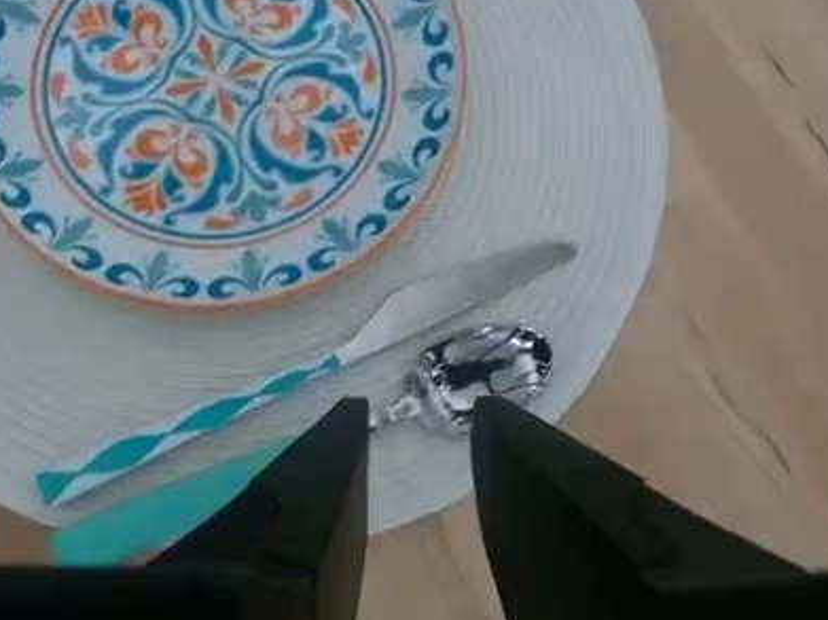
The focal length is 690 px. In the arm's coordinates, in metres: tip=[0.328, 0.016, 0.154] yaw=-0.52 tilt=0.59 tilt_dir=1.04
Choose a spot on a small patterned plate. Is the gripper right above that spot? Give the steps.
Small patterned plate: pixel (212, 92)
Going straight down, the gripper lands at: (377, 451)
Offset right in the image ≈ -0.069 m
Offset up in the image ≈ 0.148 m
Image right, in the arm's axes = (cos(yaw), sin(yaw)) = (cos(-0.52), sin(-0.52)) = (0.868, -0.497)
Image up, in the arm's axes = (-sin(yaw), cos(yaw)) = (0.497, 0.868)
Move = offset right * image right + offset up * image up = -0.069 * (0.868, -0.497) + 0.148 * (0.497, 0.868) = (0.014, 0.163) m
Goal = tip + move = (0.328, 0.016) + (0.014, 0.163) = (0.342, 0.179) m
Length of the move = sqrt(0.014^2 + 0.163^2) = 0.164 m
Lined up (within 0.02 m)? 0.164 >= 0.02, so no
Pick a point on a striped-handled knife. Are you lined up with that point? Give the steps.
Striped-handled knife: pixel (310, 371)
Going straight down, the gripper lands at: (377, 451)
Offset right in the image ≈ -0.027 m
Offset up in the image ≈ 0.031 m
Image right, in the arm's axes = (cos(yaw), sin(yaw)) = (cos(-0.52), sin(-0.52)) = (0.868, -0.497)
Image up, in the arm's axes = (-sin(yaw), cos(yaw)) = (0.497, 0.868)
Move = offset right * image right + offset up * image up = -0.027 * (0.868, -0.497) + 0.031 * (0.497, 0.868) = (-0.008, 0.040) m
Goal = tip + move = (0.328, 0.016) + (-0.008, 0.040) = (0.320, 0.056) m
Length of the move = sqrt((-0.008)^2 + 0.040^2) = 0.041 m
Lined up (within 0.02 m)? 0.041 >= 0.02, so no
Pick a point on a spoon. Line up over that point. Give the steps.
Spoon: pixel (486, 371)
Going straight down, the gripper lands at: (377, 451)
Offset right in the image ≈ 0.043 m
Offset up in the image ≈ 0.032 m
Image right, in the arm's axes = (cos(yaw), sin(yaw)) = (cos(-0.52), sin(-0.52)) = (0.868, -0.497)
Image up, in the arm's axes = (-sin(yaw), cos(yaw)) = (0.497, 0.868)
Move = offset right * image right + offset up * image up = 0.043 * (0.868, -0.497) + 0.032 * (0.497, 0.868) = (0.053, 0.006) m
Goal = tip + move = (0.328, 0.016) + (0.053, 0.006) = (0.381, 0.022) m
Length of the move = sqrt(0.053^2 + 0.006^2) = 0.053 m
Lined up before moving (within 0.02 m)? 0.053 >= 0.02, so no
